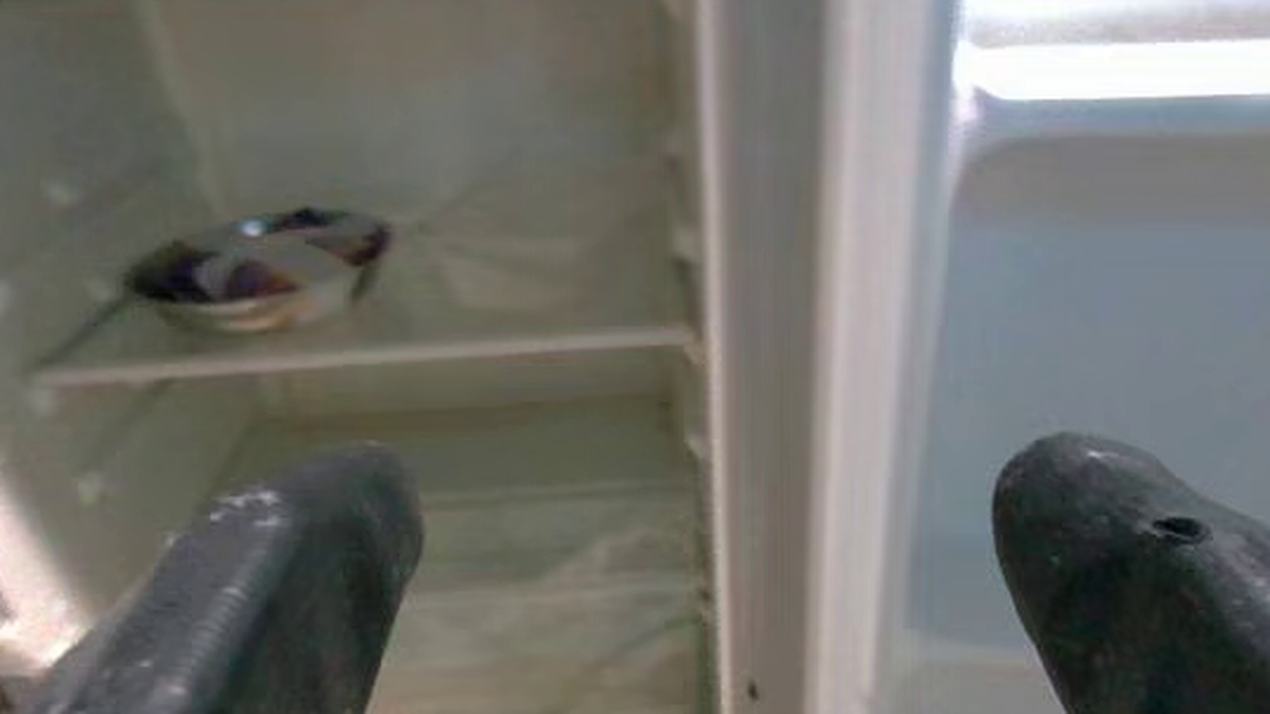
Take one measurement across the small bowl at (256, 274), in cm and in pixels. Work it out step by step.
True span ≈ 15.3 cm
Opposite edges: (132, 294), (384, 254)
Span in pixels = √((384 - 132)² + (294 - 254)²) = 255 px
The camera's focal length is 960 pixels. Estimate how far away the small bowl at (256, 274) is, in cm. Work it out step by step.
Depth = focal length · true span / span in pixels = 960 · 15.3 / 255 = 57.6 cm
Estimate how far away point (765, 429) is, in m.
0.435
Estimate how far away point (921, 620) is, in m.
0.381
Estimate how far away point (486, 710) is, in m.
0.709
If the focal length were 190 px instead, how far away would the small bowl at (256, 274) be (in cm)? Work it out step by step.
Depth = focal length · true span / span in pixels = 190 · 15.3 / 255 = 11.4 cm
